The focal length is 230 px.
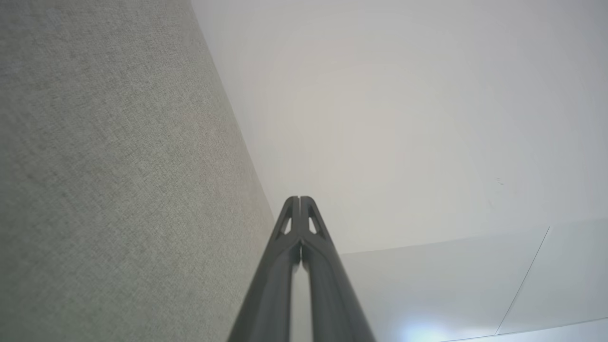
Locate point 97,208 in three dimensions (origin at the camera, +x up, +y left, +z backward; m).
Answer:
(-0.027, 0.121, -0.134)

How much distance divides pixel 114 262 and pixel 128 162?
6.5cm

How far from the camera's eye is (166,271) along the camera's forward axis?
17.1 cm

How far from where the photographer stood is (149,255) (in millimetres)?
160

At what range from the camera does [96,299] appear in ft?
0.406

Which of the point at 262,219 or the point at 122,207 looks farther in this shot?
the point at 262,219

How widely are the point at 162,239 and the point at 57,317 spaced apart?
71 millimetres

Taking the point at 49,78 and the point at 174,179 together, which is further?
the point at 174,179

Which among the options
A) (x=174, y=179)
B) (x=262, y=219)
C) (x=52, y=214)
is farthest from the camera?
(x=262, y=219)

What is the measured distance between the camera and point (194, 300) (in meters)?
0.191

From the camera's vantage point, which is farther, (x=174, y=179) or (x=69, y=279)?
(x=174, y=179)

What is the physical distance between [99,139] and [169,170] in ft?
0.188

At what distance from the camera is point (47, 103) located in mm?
118

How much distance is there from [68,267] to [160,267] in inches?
2.33

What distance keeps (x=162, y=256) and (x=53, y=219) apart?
74 mm

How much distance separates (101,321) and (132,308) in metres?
0.019

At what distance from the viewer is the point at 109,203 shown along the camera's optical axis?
141mm

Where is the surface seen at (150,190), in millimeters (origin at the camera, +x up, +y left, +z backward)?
(-20, 112, -172)

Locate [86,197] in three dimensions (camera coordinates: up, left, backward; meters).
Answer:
(-0.020, 0.123, -0.129)

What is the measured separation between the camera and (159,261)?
167mm

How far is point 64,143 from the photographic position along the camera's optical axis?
0.403ft

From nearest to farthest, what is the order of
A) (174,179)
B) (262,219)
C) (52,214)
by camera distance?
(52,214), (174,179), (262,219)

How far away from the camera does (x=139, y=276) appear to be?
15.1 centimetres
